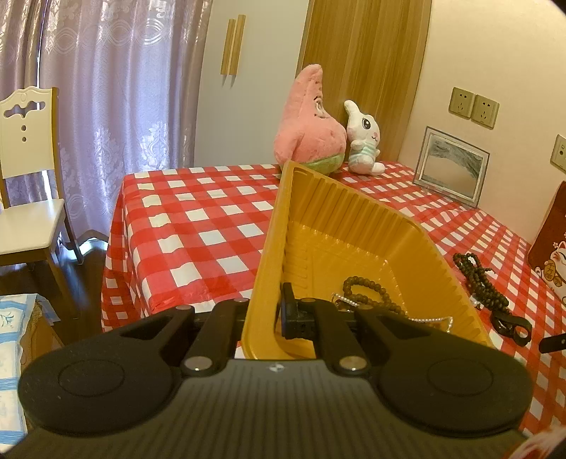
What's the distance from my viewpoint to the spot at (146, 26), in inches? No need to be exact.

33 in

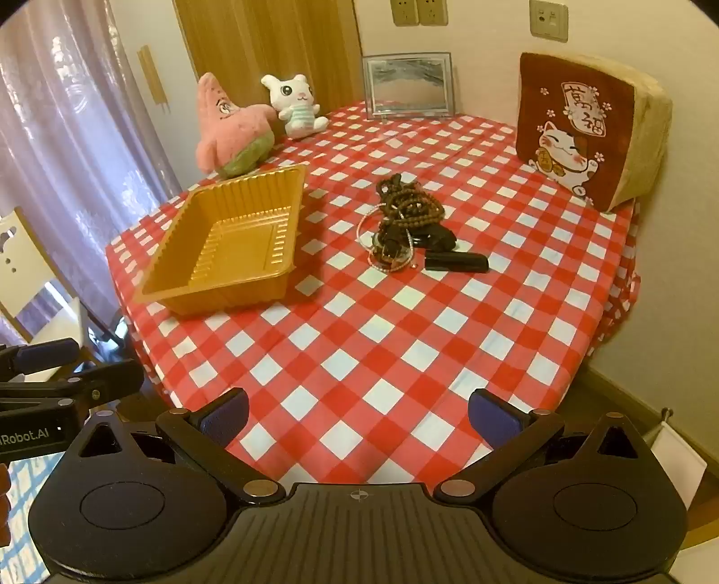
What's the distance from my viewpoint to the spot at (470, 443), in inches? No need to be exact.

10 in

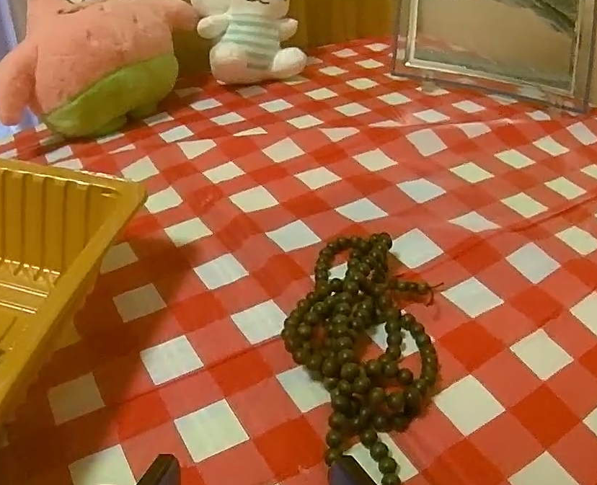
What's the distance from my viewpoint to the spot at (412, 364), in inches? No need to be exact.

10 in

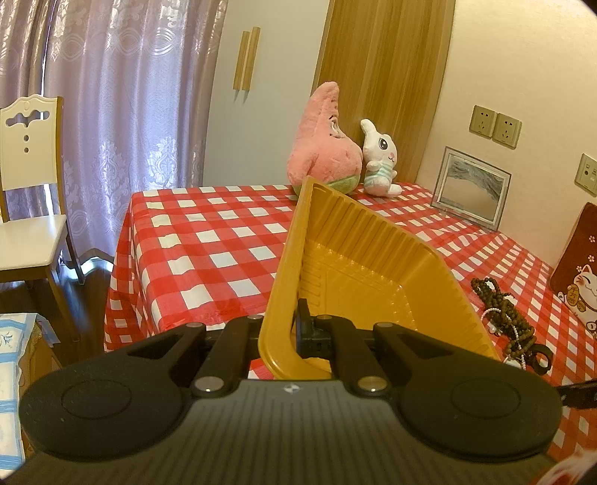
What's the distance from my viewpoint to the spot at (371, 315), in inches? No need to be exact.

10 in

